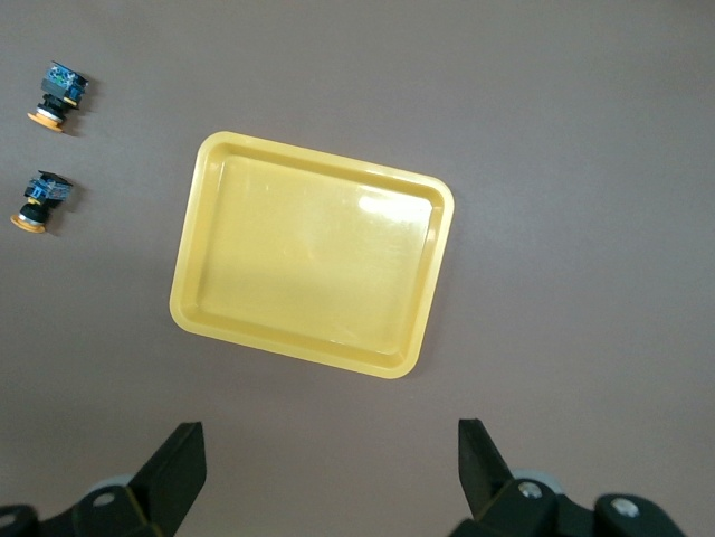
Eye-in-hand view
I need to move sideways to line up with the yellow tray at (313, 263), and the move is 1.9 inches left.
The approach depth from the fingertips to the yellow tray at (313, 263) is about 16.5 inches.
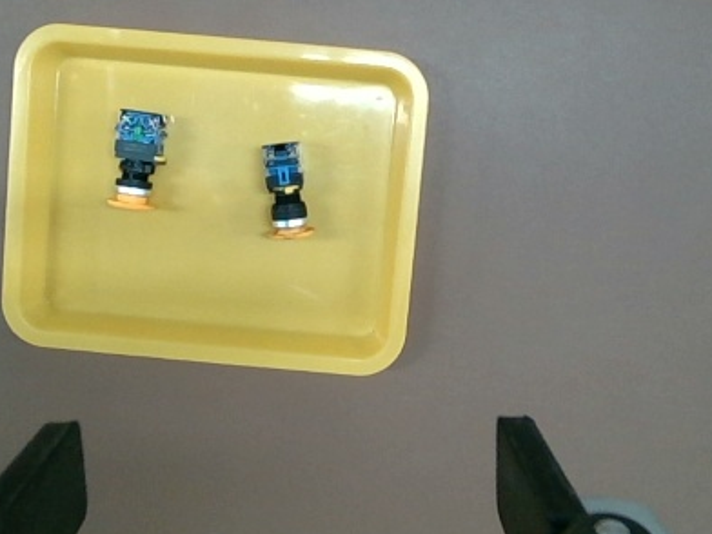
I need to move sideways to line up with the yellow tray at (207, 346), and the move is 3.6 inches left.
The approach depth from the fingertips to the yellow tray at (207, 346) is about 15.9 inches.
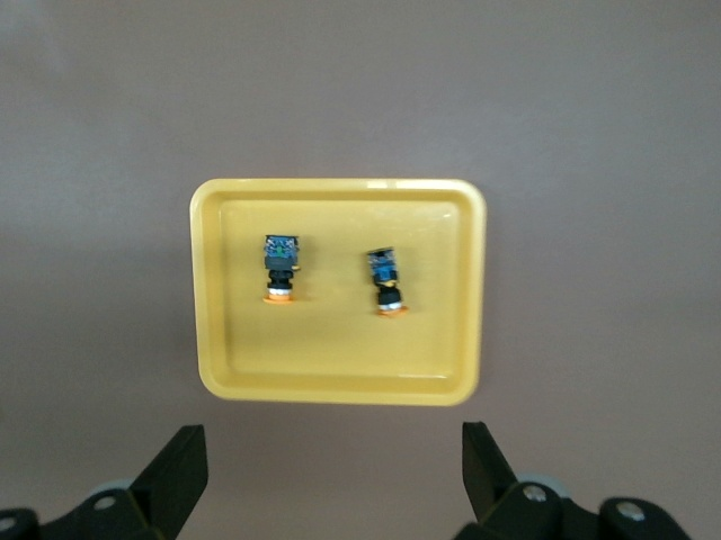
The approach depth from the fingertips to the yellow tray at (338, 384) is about 14.1 inches.
